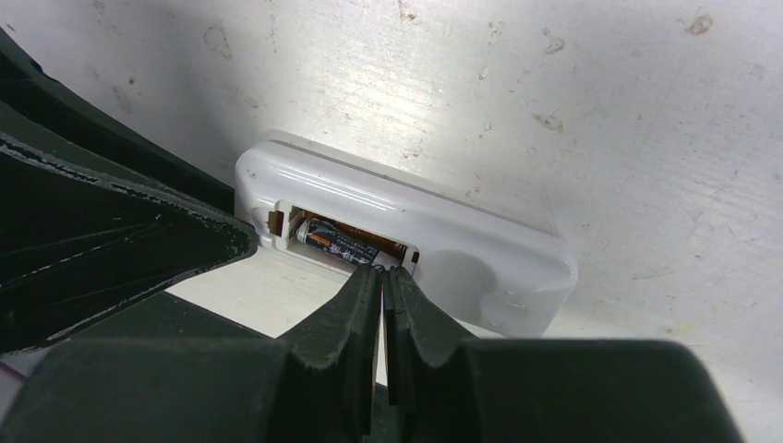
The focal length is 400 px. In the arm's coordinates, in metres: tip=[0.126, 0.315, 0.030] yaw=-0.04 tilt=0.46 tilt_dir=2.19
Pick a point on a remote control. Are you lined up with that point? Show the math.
Remote control: pixel (405, 235)
Going straight down, the gripper lands at: (380, 269)
Error right in the image: about 0.008 m
Error up in the image: about 0.015 m
Image right, in the arm's axes = (cos(yaw), sin(yaw)) = (cos(-0.04), sin(-0.04)) = (0.999, -0.040)
Image up, in the arm's axes = (-sin(yaw), cos(yaw)) = (0.040, 0.999)
Move = error right * image right + error up * image up = 0.008 * (0.999, -0.040) + 0.015 * (0.040, 0.999) = (0.009, 0.015) m
Target = tip + move = (0.126, 0.315) + (0.009, 0.015) = (0.135, 0.330) m
Distance to move = sqrt(0.009^2 + 0.015^2) = 0.017 m
Lined up (within 0.02 m)? 0.017 < 0.02, so yes
